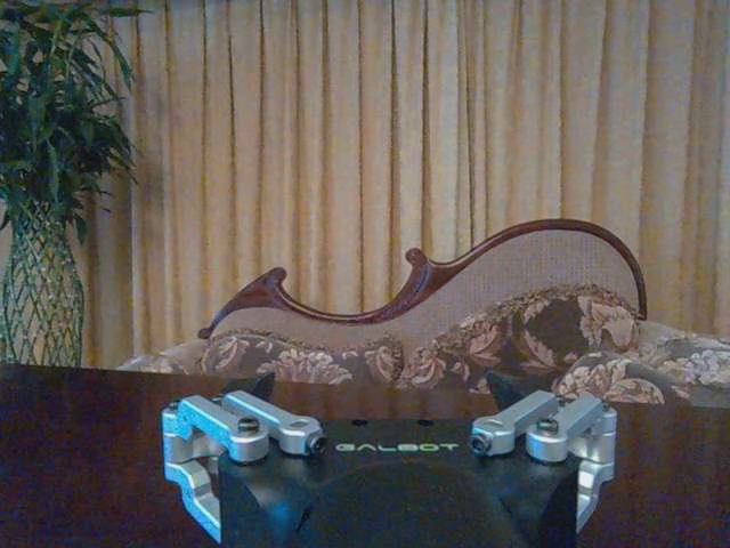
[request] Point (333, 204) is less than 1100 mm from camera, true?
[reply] No
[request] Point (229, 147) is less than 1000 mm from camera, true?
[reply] No
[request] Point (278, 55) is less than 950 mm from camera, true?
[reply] No
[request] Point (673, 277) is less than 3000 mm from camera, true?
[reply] Yes
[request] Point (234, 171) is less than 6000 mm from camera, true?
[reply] Yes
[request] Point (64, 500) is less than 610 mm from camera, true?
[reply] Yes
